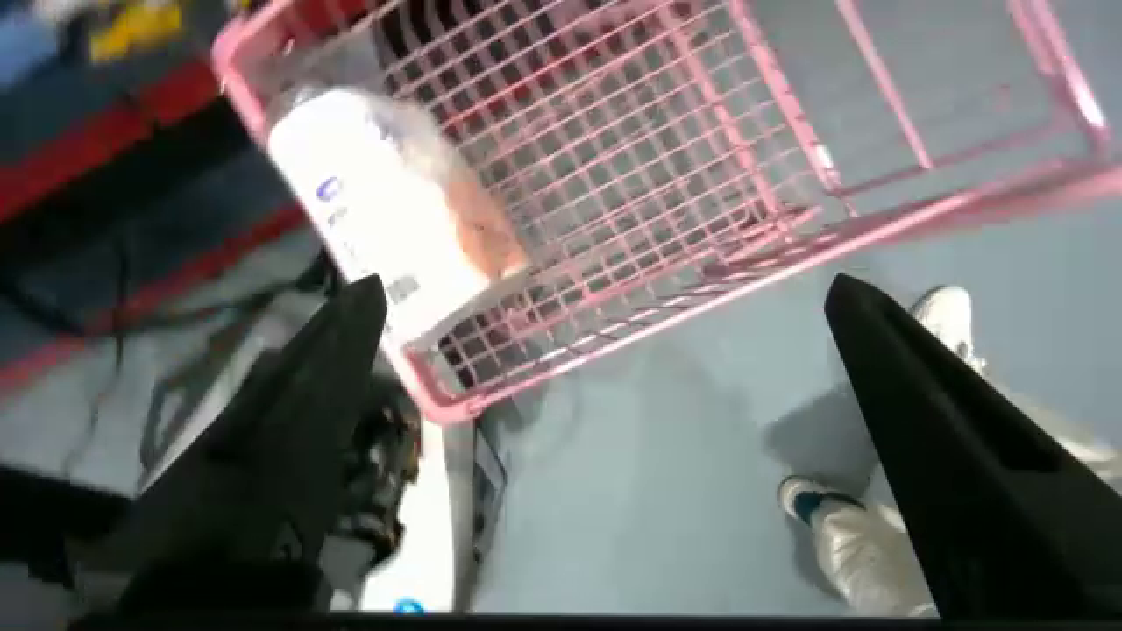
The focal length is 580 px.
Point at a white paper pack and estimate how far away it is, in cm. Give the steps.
Location: (379, 204)
Edges: (328, 90), (465, 311)
Apparent size = √((465 - 328)² + (311 - 90)²) = 260 px
Real size ≈ 16.7 cm
Distance = focal length × real size / apparent size = 580 × 16.7 / 260 = 37.3 cm
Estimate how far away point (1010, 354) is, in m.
1.138
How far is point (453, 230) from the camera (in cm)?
38.6
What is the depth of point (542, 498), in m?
1.147
